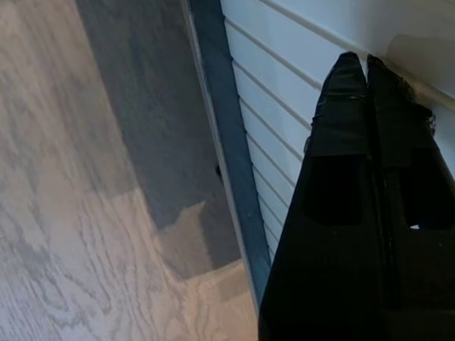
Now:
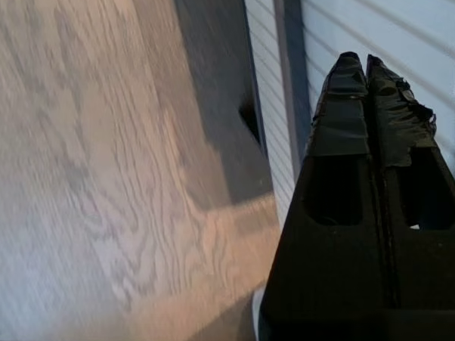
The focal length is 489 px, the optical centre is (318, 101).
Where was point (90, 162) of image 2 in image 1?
[51, 245]
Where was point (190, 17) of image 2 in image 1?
[157, 75]
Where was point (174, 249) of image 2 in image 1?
[153, 325]
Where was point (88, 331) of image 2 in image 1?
out of view
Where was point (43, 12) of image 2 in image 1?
out of view
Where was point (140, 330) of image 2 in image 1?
out of view
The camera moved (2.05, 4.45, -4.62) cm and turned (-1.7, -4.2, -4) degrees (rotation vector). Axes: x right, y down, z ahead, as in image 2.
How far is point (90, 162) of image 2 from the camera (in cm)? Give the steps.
Match in image 1: (51, 245)
Lens distortion: small
Corrected for the turn = (51, 245) rotated by (1.7, 4.2, 4) degrees = (89, 208)
Parallax in y = 208 - 162 = 46 px
Pixels from centre = 208 - 101 = 107 px
Depth = (focal length * move down - pixels from centre * move ahead) / parallax = (489 * 4.45 - 107 * (-4.62)) / 46 = (2176.05 - (-494.34)) / 46 = 2670.39 / 46 = 58.1 cm
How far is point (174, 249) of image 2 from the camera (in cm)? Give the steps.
Match in image 1: (153, 325)
Lens distortion: small
Corrected for the turn = (153, 325) rotated by (1.7, 4.2, 4) degrees = (180, 293)
Parallax in y = 293 - 249 = 44 px
Pixels from centre = 293 - 101 = 192 px
Depth = (focal length * move down - pixels from centre * move ahead) / parallax = (489 * 4.45 - 192 * (-4.62)) / 44 = (2176.05 - (-887.04)) / 44 = 3063.09 / 44 = 69.6 cm
